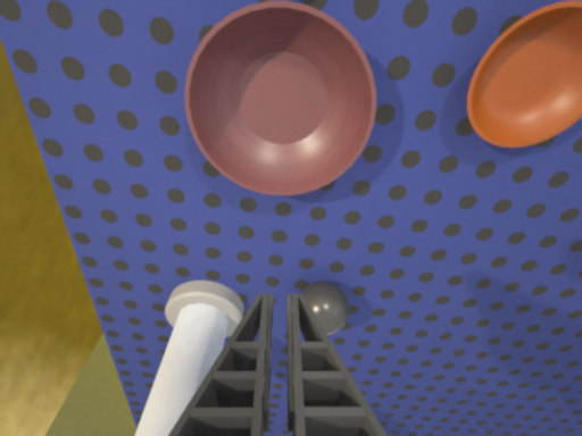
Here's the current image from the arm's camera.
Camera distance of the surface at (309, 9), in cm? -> 18 centimeters.
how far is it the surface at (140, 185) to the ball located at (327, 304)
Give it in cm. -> 21 centimeters.
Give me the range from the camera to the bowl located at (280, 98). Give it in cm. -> 24 centimeters.
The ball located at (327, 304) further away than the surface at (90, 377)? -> No.
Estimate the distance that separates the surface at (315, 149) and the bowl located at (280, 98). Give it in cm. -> 5 centimeters.
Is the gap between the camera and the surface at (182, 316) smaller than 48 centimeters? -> Yes.
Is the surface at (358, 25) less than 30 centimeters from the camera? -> Yes.
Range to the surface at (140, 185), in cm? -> 29 centimeters.
